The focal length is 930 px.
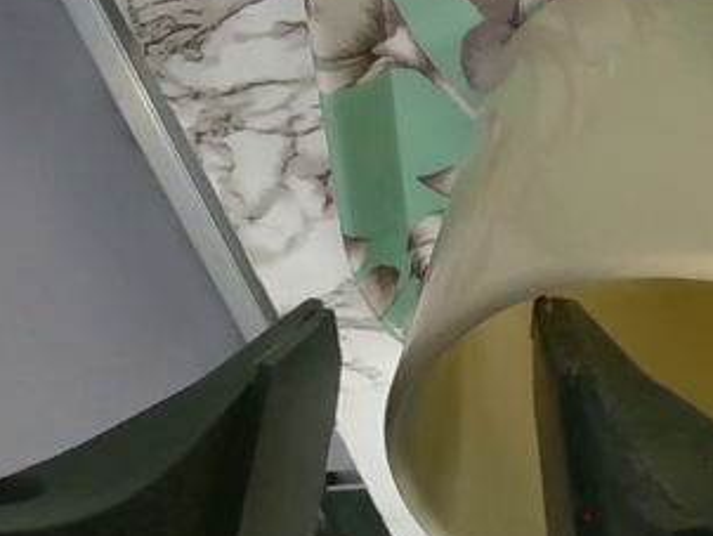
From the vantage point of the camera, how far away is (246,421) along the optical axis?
97 mm

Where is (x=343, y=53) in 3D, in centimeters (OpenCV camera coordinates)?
(-0.3, -4.5, 19.4)

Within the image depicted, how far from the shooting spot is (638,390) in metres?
0.10

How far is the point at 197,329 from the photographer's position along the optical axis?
1.002ft

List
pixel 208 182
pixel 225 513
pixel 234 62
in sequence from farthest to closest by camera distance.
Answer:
1. pixel 208 182
2. pixel 234 62
3. pixel 225 513

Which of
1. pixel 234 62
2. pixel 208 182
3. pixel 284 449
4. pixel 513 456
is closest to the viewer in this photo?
pixel 284 449

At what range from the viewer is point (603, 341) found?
0.388 ft

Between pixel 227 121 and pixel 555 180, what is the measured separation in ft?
0.40

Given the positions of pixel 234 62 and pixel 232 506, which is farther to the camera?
pixel 234 62

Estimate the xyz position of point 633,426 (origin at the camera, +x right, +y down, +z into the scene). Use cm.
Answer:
(2.7, 1.6, 8.9)

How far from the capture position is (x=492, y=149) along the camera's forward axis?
15.3cm

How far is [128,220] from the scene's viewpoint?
0.28 meters

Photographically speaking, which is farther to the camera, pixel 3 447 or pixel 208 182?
pixel 208 182

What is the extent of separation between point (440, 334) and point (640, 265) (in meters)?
0.03

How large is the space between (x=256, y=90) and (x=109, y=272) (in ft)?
0.26

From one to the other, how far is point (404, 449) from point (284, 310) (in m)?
0.13

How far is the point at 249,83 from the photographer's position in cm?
22.3

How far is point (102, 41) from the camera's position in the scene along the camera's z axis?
0.24 m

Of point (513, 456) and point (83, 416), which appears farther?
point (83, 416)

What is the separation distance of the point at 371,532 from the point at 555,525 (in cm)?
25.3

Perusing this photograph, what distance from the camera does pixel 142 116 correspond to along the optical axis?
0.832ft

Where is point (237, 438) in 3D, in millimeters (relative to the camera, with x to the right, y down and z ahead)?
(-11, 16, 93)

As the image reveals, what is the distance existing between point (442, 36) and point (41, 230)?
0.388ft
